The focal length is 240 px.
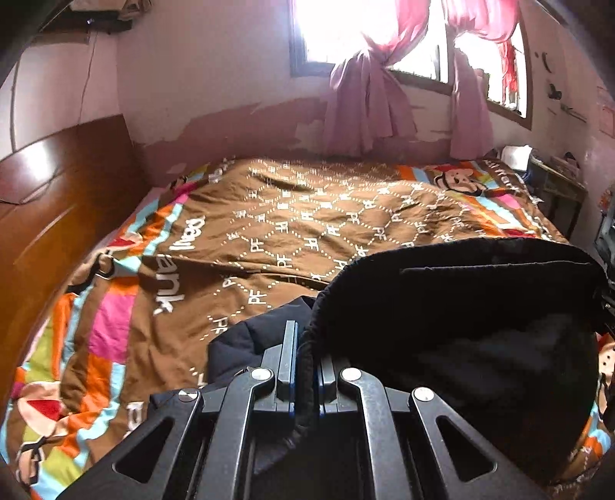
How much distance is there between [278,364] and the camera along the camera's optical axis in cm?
8.4

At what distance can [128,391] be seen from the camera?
28.0 centimetres

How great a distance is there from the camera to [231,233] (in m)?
0.52

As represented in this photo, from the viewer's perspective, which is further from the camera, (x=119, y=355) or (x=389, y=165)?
(x=389, y=165)

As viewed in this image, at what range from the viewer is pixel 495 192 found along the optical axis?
32.98 inches

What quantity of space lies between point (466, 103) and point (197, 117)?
147.9 centimetres

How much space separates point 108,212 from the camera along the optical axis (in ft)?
2.42

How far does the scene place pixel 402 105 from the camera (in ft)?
3.02

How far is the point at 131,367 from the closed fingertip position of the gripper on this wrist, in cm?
38.9

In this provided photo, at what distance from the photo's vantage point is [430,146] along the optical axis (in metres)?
1.07

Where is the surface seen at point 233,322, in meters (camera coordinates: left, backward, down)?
(0.101, -0.327, 0.080)

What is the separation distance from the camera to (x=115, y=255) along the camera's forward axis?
465 millimetres

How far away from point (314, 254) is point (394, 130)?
37.69 inches

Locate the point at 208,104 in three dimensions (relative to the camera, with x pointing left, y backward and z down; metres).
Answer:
(0.470, -0.910, -0.812)

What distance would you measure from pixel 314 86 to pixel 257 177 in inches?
24.34

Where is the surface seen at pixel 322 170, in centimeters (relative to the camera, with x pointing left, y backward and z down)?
(-8.1, -93.9, -41.0)

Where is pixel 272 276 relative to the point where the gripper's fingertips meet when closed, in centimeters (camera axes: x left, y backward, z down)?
(5.1, -26.6, -1.9)

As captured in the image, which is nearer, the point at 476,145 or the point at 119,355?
the point at 119,355

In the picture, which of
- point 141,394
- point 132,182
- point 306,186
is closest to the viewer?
point 141,394

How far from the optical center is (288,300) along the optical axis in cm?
35.8

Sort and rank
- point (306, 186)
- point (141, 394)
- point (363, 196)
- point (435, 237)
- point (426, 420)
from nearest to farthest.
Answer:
1. point (426, 420)
2. point (141, 394)
3. point (435, 237)
4. point (363, 196)
5. point (306, 186)

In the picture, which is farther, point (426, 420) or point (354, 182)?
point (354, 182)

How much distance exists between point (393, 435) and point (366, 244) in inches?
18.80

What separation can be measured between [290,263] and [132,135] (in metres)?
1.26

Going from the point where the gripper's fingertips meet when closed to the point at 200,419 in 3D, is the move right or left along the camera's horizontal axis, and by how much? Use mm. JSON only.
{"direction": "left", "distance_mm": 32}

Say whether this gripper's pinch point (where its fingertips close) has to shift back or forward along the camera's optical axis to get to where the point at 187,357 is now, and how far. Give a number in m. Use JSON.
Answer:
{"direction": "forward", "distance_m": 0.152}

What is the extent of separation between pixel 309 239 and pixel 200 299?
0.25m
